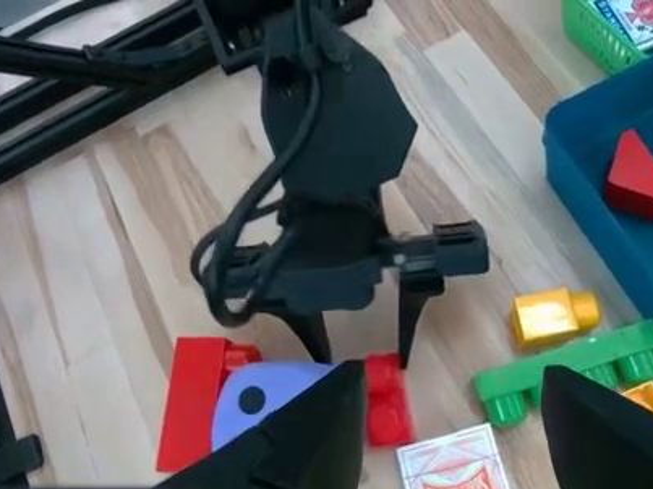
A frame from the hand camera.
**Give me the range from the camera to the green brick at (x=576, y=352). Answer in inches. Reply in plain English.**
The green brick at (x=576, y=352) appears at a camera distance of 13.8in.

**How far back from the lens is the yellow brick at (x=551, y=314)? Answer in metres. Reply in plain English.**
The distance between the lens and the yellow brick at (x=551, y=314) is 0.359m.

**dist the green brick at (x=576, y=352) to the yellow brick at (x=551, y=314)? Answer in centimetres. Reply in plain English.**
The distance from the green brick at (x=576, y=352) to the yellow brick at (x=551, y=314) is 2.9cm.

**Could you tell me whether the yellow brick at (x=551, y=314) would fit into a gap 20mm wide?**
no

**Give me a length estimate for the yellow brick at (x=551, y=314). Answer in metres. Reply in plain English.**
End to end, the yellow brick at (x=551, y=314) spans about 0.063m.

